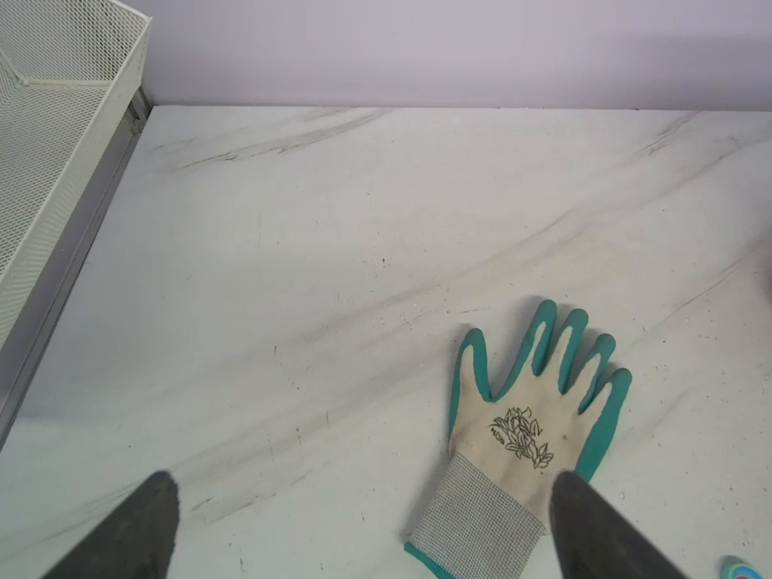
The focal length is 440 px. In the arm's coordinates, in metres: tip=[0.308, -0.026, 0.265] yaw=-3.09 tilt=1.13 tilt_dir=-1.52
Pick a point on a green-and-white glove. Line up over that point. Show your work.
Green-and-white glove: at (527, 432)
Spot straight below the gripper: (371, 574)
Error right in the picture ≈ 0.119 m
Error up in the picture ≈ 0.082 m
Picture right, in the arm's axes = (cos(yaw), sin(yaw)) = (cos(-3.09), sin(-3.09)) = (-0.999, -0.052)
Picture up, in the arm's axes = (-sin(yaw), cos(yaw)) = (0.052, -0.999)
Move = error right × picture right + error up × picture up = 0.119 × (-0.999, -0.052) + 0.082 × (0.052, -0.999) = (-0.115, -0.088) m
Target = tip + move = (0.308, -0.026) + (-0.115, -0.088) = (0.193, -0.114) m
Length of the move = √((-0.115)² + (-0.088)²) = 0.145 m
Already lined up (within 0.02 m)? 0.145 ≥ 0.02, so no
